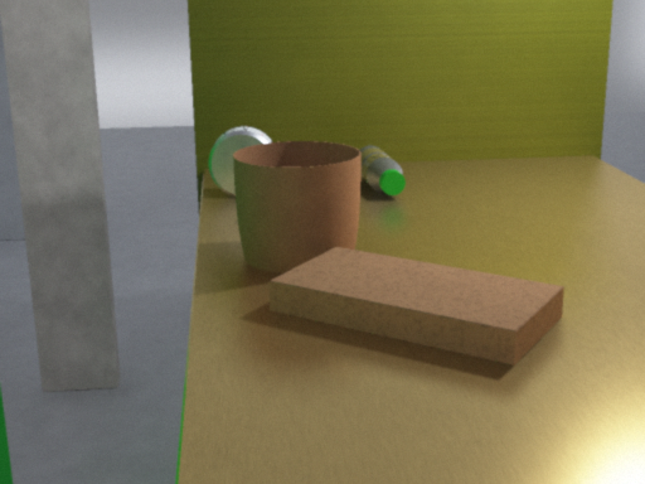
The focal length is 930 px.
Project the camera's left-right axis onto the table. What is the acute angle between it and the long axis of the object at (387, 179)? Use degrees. 80 deg
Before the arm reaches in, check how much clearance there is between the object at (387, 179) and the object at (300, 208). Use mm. 170 mm
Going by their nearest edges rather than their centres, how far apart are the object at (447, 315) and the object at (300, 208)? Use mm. 9 mm
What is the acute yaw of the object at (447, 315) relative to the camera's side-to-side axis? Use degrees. 32 deg
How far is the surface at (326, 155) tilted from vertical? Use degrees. 0 deg
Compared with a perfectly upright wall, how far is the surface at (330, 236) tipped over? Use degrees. 5 deg
